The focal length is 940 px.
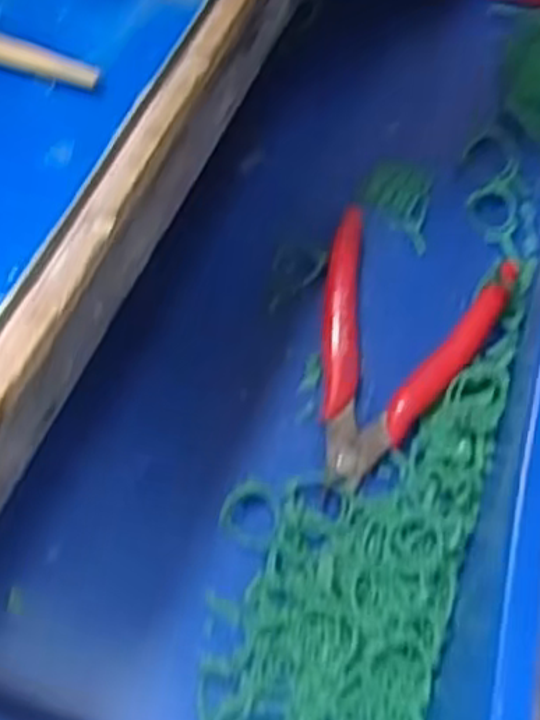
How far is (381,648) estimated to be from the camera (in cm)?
35.0

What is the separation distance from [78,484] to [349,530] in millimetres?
109

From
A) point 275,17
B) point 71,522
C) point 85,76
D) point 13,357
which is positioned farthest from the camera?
point 71,522

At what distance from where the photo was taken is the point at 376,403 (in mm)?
389

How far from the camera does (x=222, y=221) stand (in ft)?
1.36

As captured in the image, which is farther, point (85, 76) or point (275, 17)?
point (275, 17)

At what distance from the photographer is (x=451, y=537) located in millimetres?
367

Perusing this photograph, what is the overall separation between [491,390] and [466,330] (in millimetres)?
28

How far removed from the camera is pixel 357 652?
0.35 metres

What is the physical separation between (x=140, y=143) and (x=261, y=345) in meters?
0.14

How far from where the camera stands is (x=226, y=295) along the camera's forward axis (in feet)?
1.31

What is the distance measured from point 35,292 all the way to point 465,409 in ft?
0.65

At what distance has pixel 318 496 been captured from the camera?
37.3 cm

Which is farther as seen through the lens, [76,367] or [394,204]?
[394,204]

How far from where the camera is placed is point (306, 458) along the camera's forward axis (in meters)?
0.39

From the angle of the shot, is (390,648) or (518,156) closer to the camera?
(390,648)

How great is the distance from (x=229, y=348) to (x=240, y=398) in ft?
0.07

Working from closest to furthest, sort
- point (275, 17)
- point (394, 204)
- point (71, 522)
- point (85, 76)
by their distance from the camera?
1. point (85, 76)
2. point (275, 17)
3. point (71, 522)
4. point (394, 204)

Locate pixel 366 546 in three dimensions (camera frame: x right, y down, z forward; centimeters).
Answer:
(3.7, 7.2, 36.7)

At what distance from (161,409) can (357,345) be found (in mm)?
85

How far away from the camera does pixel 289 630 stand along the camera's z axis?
0.35 metres

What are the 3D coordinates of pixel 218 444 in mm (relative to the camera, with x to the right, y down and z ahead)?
(-22, 35, 390)

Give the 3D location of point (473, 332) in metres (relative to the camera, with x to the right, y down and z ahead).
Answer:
(0.084, -0.011, 0.398)
